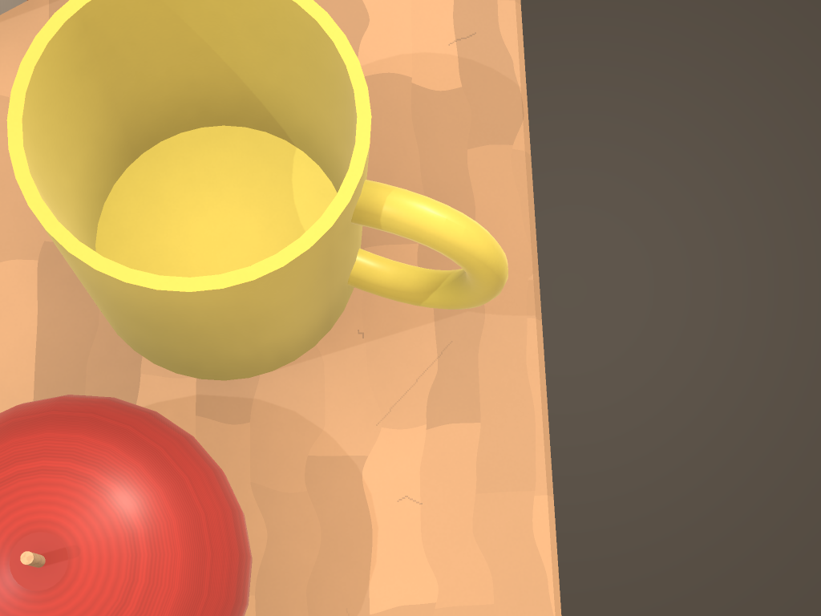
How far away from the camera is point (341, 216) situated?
0.840ft

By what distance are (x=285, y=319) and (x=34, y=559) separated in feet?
0.264

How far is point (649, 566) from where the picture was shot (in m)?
1.013

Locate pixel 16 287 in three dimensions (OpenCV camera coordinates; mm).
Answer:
(-105, -5, 335)

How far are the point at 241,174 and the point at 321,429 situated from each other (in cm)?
7.3

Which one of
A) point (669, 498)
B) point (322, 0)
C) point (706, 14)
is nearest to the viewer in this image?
point (322, 0)

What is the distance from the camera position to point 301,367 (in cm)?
33.4

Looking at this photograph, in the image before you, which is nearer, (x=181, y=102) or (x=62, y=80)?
(x=62, y=80)

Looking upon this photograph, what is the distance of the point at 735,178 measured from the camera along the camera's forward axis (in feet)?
3.625

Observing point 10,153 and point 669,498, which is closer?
point 10,153

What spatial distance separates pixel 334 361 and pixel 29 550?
109mm

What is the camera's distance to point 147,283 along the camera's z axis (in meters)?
0.247

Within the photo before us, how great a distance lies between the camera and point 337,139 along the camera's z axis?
1.012 feet

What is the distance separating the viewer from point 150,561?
0.253 m

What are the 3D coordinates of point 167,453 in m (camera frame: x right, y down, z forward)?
(-0.052, 0.031, 0.268)

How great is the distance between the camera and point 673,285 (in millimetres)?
1076

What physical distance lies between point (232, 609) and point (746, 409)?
33.25 inches
